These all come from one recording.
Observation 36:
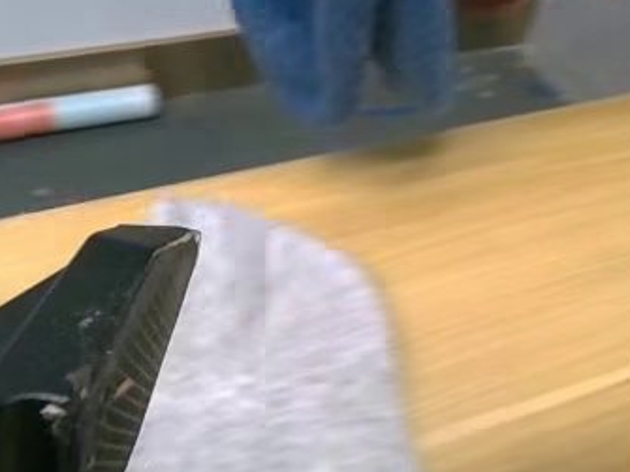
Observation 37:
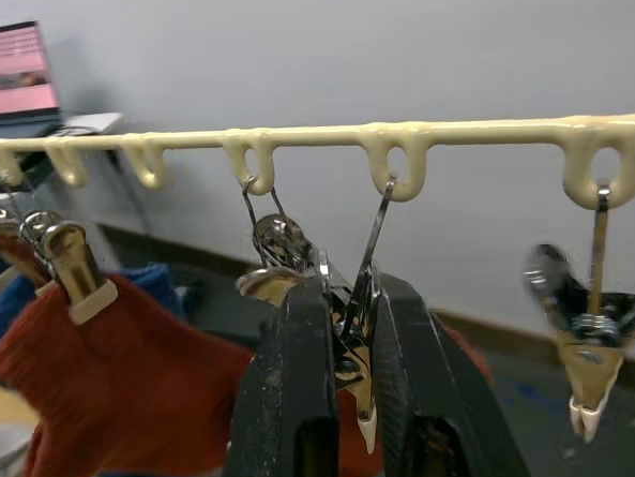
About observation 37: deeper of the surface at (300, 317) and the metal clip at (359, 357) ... The metal clip at (359, 357).
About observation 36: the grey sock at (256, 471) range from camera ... 180 mm.
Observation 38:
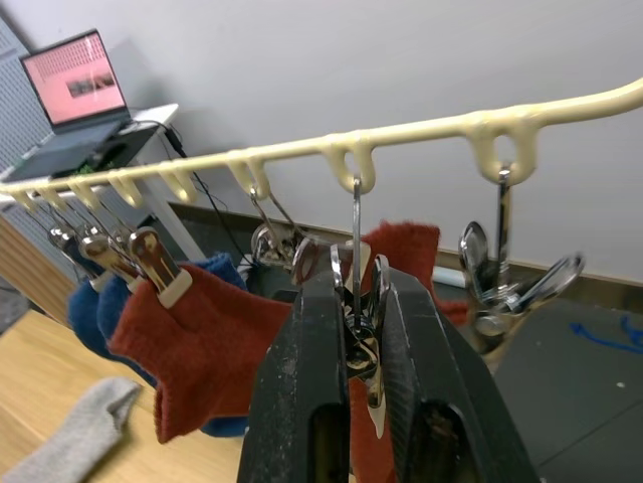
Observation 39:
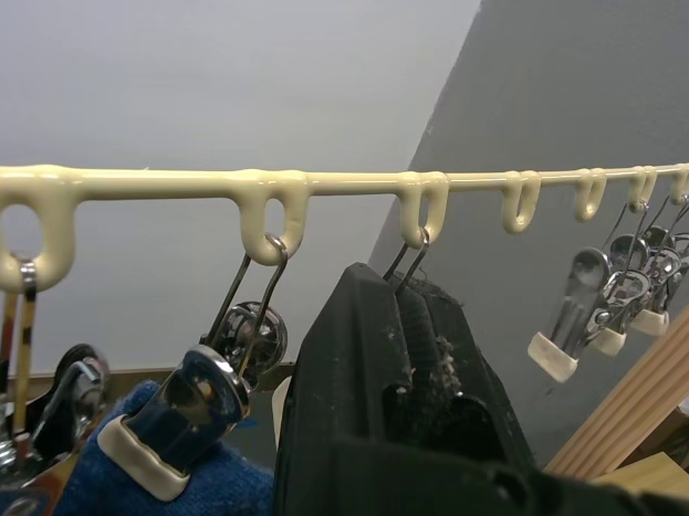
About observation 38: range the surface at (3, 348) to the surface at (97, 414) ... 259 mm.
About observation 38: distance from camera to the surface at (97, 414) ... 376 mm.
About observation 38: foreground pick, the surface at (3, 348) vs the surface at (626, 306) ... The surface at (3, 348).
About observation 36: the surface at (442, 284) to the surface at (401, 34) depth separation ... 30 mm.
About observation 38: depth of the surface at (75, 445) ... 362 mm.
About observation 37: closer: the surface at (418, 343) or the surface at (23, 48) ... The surface at (418, 343).
